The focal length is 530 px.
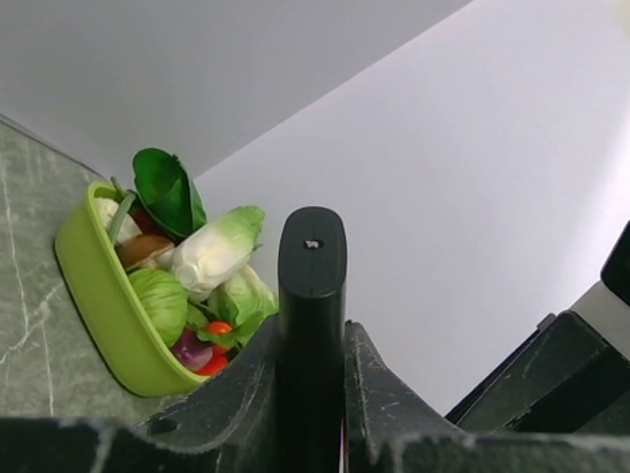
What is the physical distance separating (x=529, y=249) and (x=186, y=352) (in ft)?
1.79

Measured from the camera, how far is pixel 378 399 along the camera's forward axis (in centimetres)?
8.8

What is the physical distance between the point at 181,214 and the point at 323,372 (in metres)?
0.62

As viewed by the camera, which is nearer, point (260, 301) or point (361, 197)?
point (260, 301)

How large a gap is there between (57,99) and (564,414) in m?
0.76

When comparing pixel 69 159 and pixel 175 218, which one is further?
pixel 69 159

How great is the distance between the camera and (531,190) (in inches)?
33.34

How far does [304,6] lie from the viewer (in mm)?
803

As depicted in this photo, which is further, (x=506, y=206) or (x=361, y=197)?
(x=361, y=197)

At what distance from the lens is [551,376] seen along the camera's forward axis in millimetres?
190

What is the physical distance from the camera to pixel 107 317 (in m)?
0.57

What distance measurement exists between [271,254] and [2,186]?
43.7cm

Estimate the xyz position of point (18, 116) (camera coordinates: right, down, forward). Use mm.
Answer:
(-398, -160, 734)

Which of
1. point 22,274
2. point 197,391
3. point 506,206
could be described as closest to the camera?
point 197,391

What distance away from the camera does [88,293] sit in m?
0.58

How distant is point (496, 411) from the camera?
0.613ft

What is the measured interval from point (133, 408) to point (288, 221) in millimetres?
536

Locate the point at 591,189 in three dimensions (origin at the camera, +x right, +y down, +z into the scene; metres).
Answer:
(0.442, -0.075, 0.822)

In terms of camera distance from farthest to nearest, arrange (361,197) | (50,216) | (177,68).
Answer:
(361,197)
(177,68)
(50,216)

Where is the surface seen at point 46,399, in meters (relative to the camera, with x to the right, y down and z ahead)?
(-0.240, 0.146, 0.472)

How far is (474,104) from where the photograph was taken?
90.9 cm

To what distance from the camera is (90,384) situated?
0.54 m

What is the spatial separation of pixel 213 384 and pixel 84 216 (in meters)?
0.56
